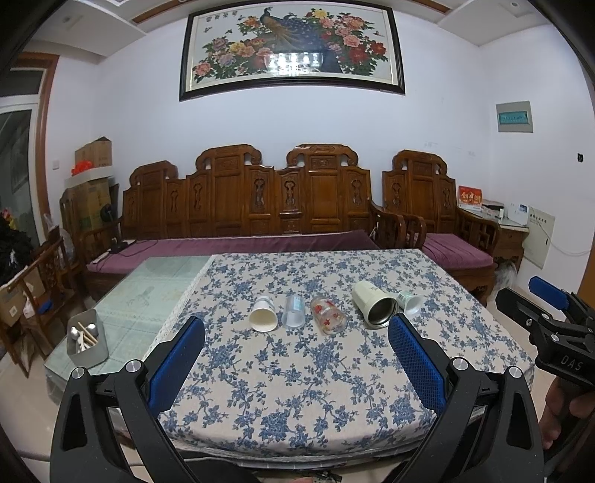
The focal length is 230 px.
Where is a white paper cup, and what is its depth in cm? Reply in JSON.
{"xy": [263, 316], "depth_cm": 53.3}
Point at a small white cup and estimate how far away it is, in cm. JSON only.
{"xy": [409, 301], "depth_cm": 57.6}
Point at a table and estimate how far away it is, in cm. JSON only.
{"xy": [298, 390], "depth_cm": 38.0}
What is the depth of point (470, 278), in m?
1.12
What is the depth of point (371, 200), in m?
1.61
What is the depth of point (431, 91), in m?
1.32
